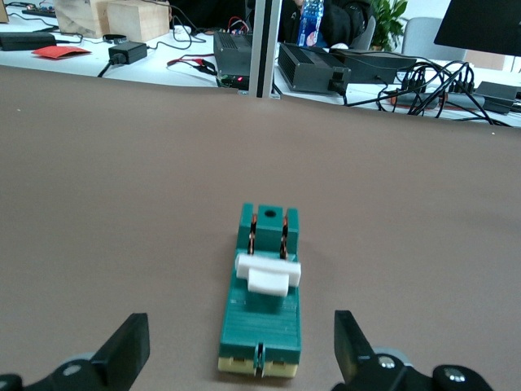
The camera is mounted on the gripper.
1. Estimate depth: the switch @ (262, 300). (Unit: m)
Its depth is about 0.176 metres.
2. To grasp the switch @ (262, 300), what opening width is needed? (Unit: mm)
The switch @ (262, 300): about 40 millimetres.
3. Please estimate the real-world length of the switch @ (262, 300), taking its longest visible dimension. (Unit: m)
That's around 0.105 metres.
